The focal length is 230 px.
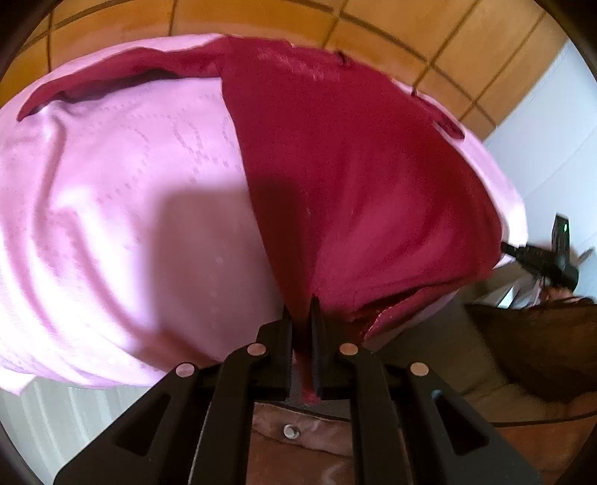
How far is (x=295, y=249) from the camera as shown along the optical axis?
12.1 centimetres

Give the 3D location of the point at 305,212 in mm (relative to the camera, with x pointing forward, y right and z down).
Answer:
(136, 5, -19)

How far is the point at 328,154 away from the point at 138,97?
214 millimetres

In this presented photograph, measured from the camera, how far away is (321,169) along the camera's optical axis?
16.1 cm

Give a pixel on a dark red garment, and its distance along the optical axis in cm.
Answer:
(347, 179), 16.1 cm

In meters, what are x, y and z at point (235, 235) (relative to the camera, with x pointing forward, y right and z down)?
(0.123, -0.034, -0.005)

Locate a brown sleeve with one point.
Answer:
[530, 335]

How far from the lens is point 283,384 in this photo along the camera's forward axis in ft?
0.205

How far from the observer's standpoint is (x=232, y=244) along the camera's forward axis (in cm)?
12.0

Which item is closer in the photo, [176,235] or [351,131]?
[176,235]

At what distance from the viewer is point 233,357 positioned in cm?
6.8

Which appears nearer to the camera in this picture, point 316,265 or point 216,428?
point 216,428

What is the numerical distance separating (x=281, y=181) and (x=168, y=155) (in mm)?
84

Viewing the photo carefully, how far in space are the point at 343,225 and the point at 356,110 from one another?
0.172 m

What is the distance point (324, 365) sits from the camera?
6.8 cm

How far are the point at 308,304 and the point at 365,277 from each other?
0.047m

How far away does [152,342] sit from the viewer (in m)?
0.088

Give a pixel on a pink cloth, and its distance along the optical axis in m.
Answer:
(123,224), 0.102 m

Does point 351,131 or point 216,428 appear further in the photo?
point 351,131

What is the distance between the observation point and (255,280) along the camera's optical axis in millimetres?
118
